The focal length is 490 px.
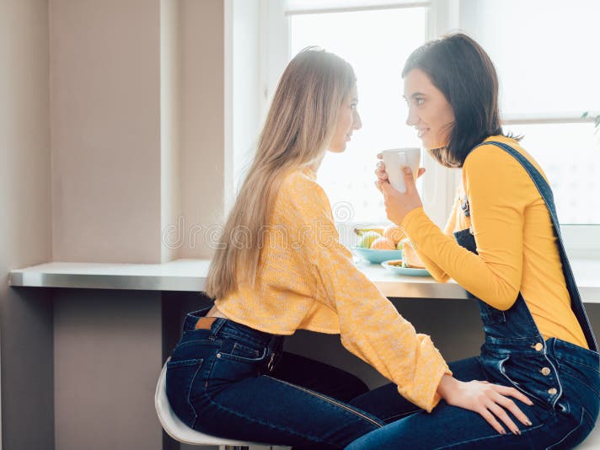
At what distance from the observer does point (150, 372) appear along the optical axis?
1.43 m

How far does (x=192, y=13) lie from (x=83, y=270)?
33.4 inches

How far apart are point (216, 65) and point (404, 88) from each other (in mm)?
691

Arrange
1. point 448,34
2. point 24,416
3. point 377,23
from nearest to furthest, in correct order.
point 448,34
point 24,416
point 377,23

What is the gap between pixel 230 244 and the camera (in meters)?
1.00

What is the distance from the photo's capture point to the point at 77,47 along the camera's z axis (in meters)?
1.42

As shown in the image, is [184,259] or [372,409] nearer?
[372,409]

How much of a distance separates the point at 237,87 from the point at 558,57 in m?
1.01

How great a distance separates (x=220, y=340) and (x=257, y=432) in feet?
0.60

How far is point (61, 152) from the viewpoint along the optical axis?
1440mm

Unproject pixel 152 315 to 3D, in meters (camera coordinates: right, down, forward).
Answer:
(-0.43, 0.26, 1.42)

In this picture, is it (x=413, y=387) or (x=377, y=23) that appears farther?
(x=377, y=23)

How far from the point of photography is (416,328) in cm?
148

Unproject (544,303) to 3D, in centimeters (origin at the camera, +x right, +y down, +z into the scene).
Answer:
(43, 14, 88)

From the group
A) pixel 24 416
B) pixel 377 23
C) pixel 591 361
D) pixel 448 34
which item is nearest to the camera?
pixel 591 361

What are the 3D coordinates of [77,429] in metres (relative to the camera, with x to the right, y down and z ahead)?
(-0.67, 0.62, 1.48)

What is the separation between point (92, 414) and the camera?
1469mm

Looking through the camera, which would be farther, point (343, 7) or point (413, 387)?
point (343, 7)

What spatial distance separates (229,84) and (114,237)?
0.57 metres

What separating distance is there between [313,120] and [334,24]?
0.80 meters

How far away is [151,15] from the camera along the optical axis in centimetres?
139

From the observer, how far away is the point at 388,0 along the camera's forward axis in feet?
5.37

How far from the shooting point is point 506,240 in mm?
865
